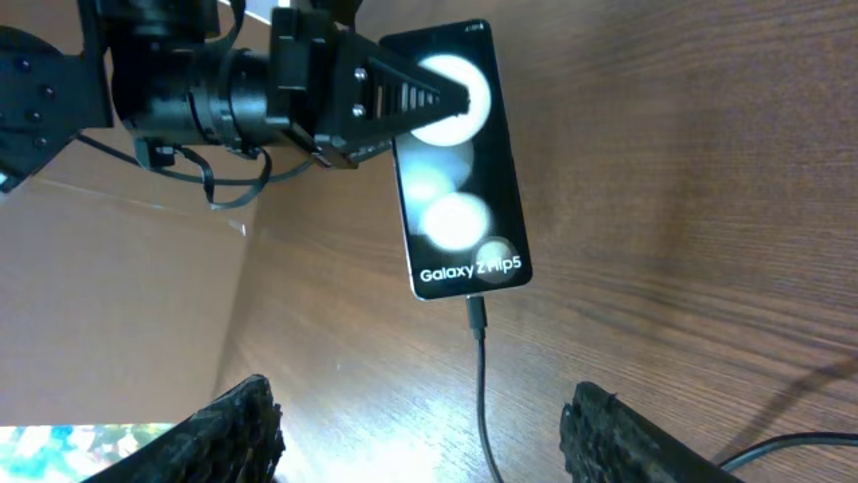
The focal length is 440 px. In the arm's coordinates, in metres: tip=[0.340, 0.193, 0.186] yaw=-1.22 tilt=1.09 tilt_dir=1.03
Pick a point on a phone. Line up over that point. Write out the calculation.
Phone: at (463, 216)
Where the gripper would land: (729, 396)
Gap right in the image ≈ -0.094 m
Gap up in the image ≈ 0.100 m
Image right, in the arm's axes = (cos(yaw), sin(yaw)) = (cos(-1.22), sin(-1.22)) = (0.344, -0.939)
Image up, in the arm's axes = (-sin(yaw), cos(yaw)) = (0.939, 0.344)
Move = gap right · image right + gap up · image up = -0.094 · (0.344, -0.939) + 0.100 · (0.939, 0.344) = (0.062, 0.123) m
New position = tip + move = (0.340, 0.193) + (0.062, 0.123) = (0.402, 0.316) m
Distance to move = √(0.062² + 0.123²) = 0.138 m
Lined up to begin with (within 0.02 m)? 0.138 ≥ 0.02, so no
